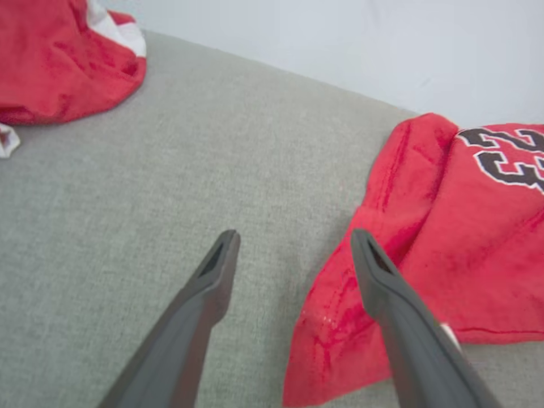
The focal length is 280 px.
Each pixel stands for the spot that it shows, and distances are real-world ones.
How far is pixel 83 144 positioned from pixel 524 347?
0.301 m

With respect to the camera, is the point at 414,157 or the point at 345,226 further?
the point at 414,157

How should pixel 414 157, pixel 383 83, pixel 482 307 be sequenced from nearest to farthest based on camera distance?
pixel 482 307 < pixel 414 157 < pixel 383 83

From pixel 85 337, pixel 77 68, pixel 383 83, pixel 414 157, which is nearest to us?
pixel 85 337

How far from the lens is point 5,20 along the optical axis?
0.577ft

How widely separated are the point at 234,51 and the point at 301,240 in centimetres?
49.9

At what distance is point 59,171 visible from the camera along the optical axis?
16.4 centimetres

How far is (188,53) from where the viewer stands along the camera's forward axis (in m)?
0.305

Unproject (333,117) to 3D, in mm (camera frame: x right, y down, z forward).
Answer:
(62, -88, 279)

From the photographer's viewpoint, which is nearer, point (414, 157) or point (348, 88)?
point (414, 157)

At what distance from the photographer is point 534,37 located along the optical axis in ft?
1.567

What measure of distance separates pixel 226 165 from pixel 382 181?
118 millimetres

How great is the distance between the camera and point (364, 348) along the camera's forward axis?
12.1 cm

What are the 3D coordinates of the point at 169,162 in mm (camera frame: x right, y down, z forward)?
(-66, -27, 184)

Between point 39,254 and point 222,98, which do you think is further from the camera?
point 222,98

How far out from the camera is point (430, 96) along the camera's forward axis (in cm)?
57.8

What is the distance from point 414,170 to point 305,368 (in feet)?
0.554

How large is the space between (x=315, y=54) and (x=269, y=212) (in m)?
0.473

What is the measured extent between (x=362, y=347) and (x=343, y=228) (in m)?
0.075

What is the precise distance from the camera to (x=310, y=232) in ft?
0.570

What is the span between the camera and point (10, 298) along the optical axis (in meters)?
0.123

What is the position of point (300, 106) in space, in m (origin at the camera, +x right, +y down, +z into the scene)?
(0.028, -0.097, 0.279)

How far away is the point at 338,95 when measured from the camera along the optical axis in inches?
12.86
